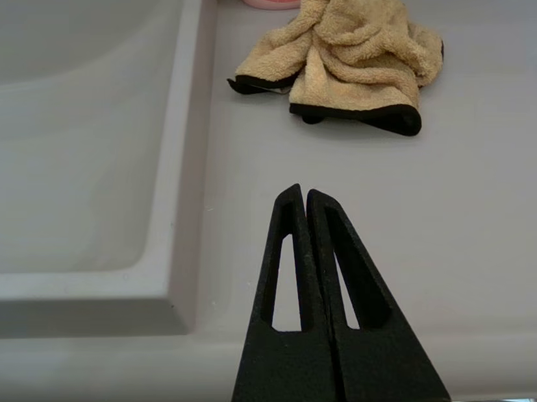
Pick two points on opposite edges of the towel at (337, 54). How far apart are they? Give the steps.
Actual size ≈ 14.0 cm
Edges: (270, 31), (427, 86)
Apparent size = √((427 − 270)² + (86 − 31)²) = 166 px
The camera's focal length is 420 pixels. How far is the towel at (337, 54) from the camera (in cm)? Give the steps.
Depth = focal length × actual size ÷ apparent size = 420 × 14.0 ÷ 166 = 35.4 cm
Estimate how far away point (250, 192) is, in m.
0.314
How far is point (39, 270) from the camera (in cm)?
30.4
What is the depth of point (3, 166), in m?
0.375
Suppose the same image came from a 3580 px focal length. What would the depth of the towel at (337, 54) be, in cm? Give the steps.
Depth = focal length × actual size ÷ apparent size = 3580 × 14.0 ÷ 166 = 301.9 cm
